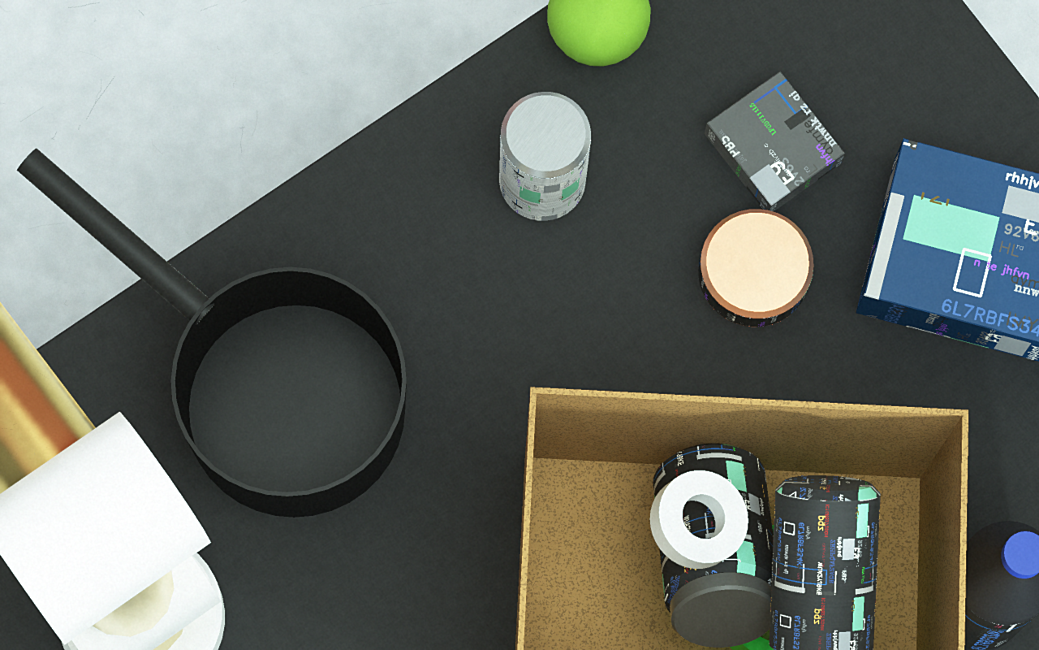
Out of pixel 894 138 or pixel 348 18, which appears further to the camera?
pixel 348 18

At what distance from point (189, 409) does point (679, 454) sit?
0.38 metres

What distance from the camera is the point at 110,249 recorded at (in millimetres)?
2373

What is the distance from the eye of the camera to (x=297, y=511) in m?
2.41

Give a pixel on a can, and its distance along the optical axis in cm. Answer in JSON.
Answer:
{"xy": [544, 155], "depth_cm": 237.5}

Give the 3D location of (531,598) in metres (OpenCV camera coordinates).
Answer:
(0.009, 0.202, 2.416)

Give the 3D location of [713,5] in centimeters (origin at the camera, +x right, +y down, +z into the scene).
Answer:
(15.1, -24.8, 253.4)

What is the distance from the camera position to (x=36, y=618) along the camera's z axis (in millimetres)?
2410

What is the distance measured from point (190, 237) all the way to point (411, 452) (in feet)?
2.37

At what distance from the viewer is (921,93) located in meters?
2.52

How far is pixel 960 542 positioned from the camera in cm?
221.1

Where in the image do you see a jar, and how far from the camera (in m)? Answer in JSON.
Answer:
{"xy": [736, 581], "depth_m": 2.268}

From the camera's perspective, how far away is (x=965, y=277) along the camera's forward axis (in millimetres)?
2427

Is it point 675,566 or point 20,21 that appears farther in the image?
point 20,21

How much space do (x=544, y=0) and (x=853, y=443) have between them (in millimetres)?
949

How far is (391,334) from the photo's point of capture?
7.770ft

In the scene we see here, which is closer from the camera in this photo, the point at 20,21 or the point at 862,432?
the point at 862,432

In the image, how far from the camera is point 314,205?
8.168ft

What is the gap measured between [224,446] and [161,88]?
0.78 metres
